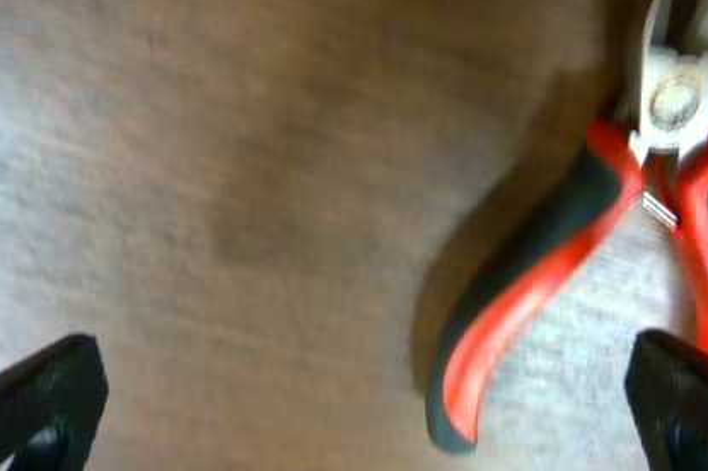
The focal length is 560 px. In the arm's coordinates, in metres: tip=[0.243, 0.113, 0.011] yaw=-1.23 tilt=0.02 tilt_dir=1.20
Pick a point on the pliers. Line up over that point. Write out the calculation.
Pliers: at (666, 128)
Going straight down, the gripper lands at: (368, 277)
Gap right in the image ≈ 0.047 m
Gap up in the image ≈ 0.040 m
Image right, in the arm's axes = (cos(yaw), sin(yaw)) = (cos(-1.23), sin(-1.23)) = (0.334, -0.942)
Image up, in the arm's axes = (-sin(yaw), cos(yaw)) = (0.942, 0.334)
Move = gap right · image right + gap up · image up = 0.047 · (0.334, -0.942) + 0.040 · (0.942, 0.334) = (0.053, -0.031) m
New position = tip + move = (0.243, 0.113) + (0.053, -0.031) = (0.296, 0.082) m
Length of the move = √(0.053² + (-0.031)²) = 0.061 m
Lined up already (within 0.02 m)? 0.061 ≥ 0.02, so no
